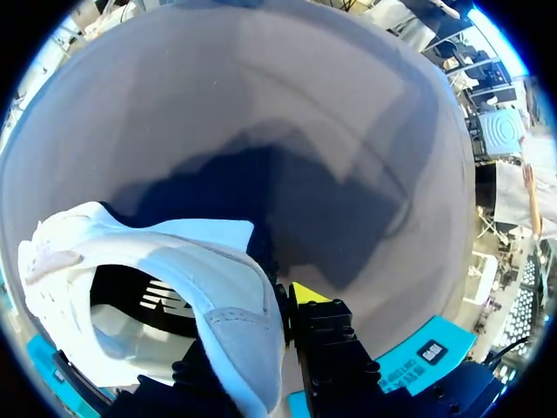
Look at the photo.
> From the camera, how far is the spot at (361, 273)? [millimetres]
184 millimetres.
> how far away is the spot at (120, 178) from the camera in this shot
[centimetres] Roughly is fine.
12 centimetres.
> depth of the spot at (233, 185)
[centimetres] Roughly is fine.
15 centimetres.
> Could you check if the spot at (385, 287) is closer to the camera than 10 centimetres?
No.
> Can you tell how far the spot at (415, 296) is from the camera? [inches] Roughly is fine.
9 inches.
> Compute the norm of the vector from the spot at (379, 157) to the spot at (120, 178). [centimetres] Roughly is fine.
27 centimetres.
